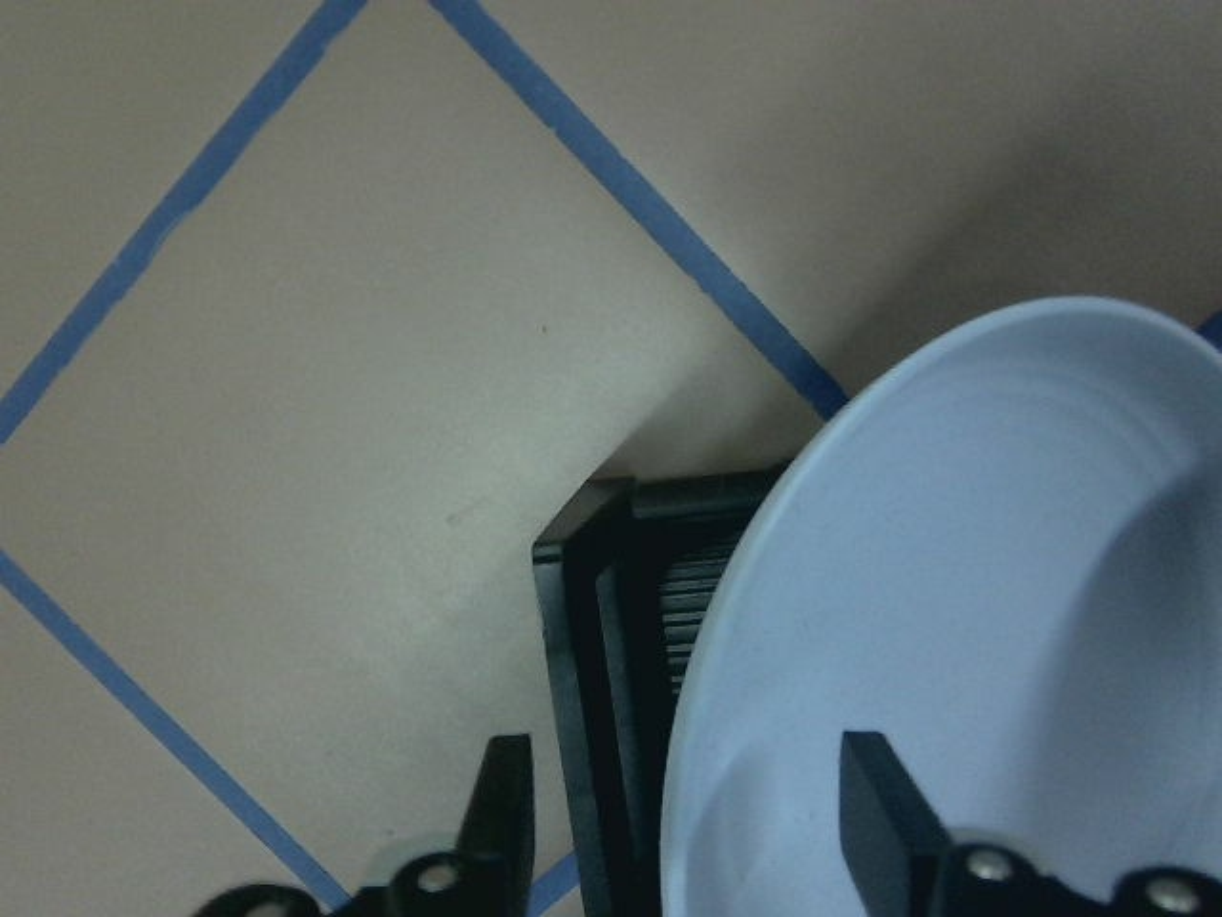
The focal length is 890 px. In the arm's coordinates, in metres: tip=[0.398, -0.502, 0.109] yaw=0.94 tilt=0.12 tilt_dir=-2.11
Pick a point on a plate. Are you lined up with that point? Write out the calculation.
Plate: at (978, 577)
Going straight down, the gripper lands at: (689, 734)
Error right in the picture ~ 0.069 m
Error up in the picture ~ 0.021 m
Picture right, in the arm's axes = (cos(yaw), sin(yaw)) = (cos(0.94), sin(0.94)) = (0.590, 0.808)
Picture up, in the arm's axes = (-sin(yaw), cos(yaw)) = (-0.808, 0.590)
Move = error right * picture right + error up * picture up = 0.069 * (0.590, 0.808) + 0.021 * (-0.808, 0.590) = (0.024, 0.068) m
Goal = tip + move = (0.398, -0.502) + (0.024, 0.068) = (0.422, -0.434) m
Distance to move = sqrt(0.024**2 + 0.068**2) = 0.072 m
Lined up (within 0.02 m)? 0.072 >= 0.02, so no
